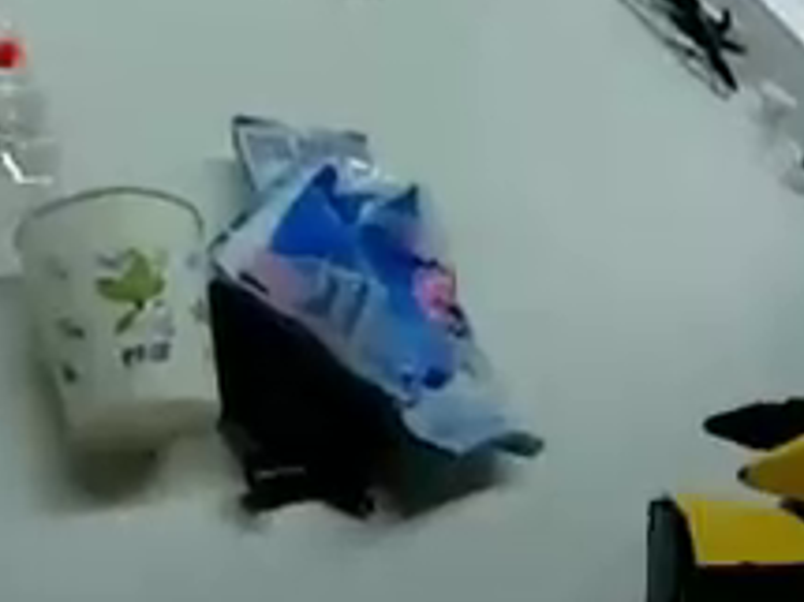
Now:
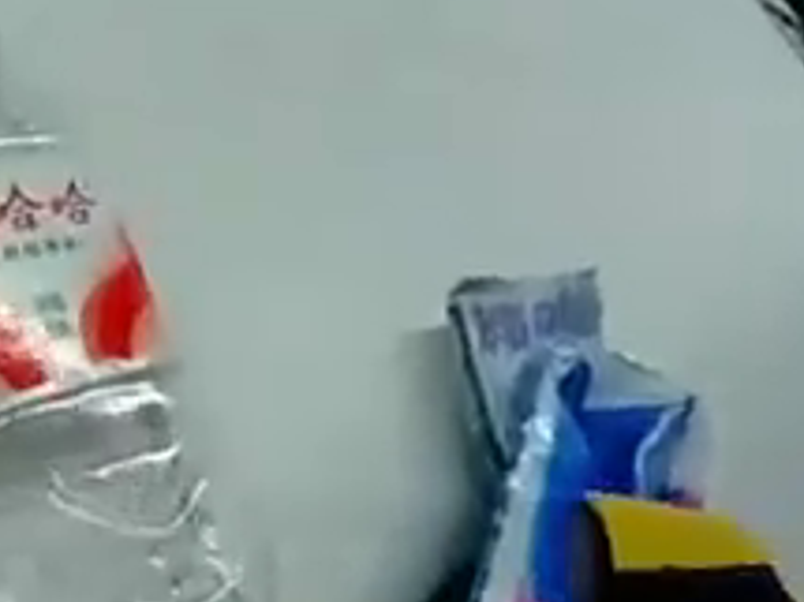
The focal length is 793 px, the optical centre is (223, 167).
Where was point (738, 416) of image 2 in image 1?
[549, 279]
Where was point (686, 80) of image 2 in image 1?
[525, 72]
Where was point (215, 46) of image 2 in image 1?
[93, 15]
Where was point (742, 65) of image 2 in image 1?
[607, 72]
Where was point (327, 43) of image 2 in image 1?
[172, 19]
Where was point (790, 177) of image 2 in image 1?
[652, 151]
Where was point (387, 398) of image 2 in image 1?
[195, 188]
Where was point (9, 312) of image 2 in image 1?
out of view
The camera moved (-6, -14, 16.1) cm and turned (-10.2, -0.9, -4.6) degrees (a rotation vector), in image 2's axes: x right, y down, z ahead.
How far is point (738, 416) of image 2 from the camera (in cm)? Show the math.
Match in image 1: (549, 279)
Lens distortion: too large to triangulate
Depth ≈ 37.1 cm
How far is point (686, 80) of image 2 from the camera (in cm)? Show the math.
Match in image 1: (525, 72)
Lens distortion: too large to triangulate
Depth ≈ 61.9 cm
